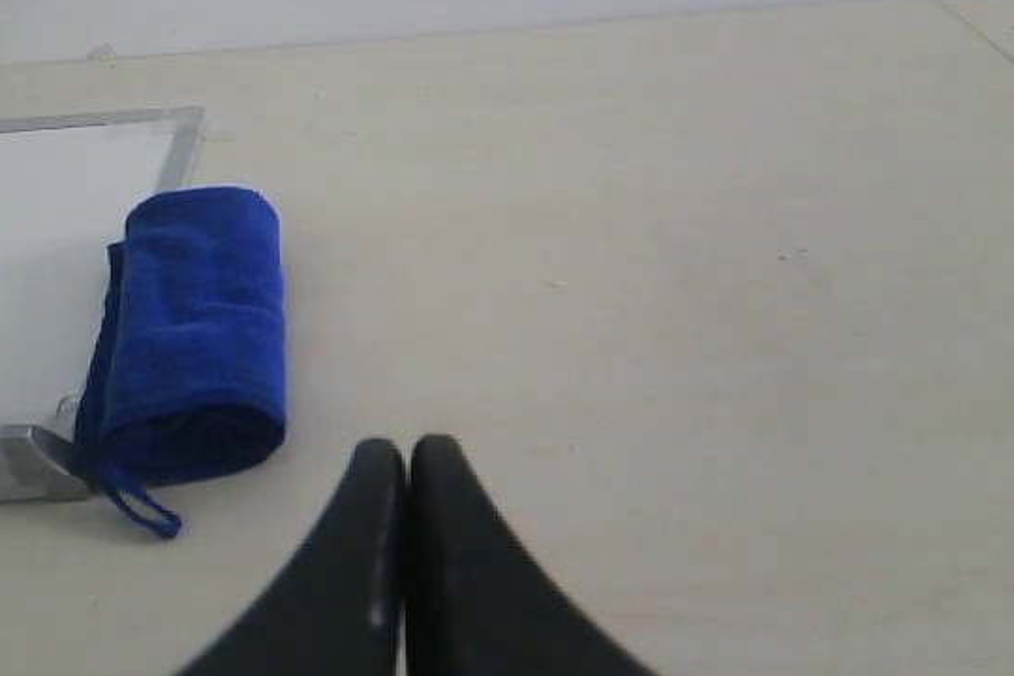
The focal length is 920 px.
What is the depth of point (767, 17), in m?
0.637
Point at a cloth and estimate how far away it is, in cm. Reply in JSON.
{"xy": [184, 393], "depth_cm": 32.7}
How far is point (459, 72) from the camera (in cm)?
60.8
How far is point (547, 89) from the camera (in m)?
0.578
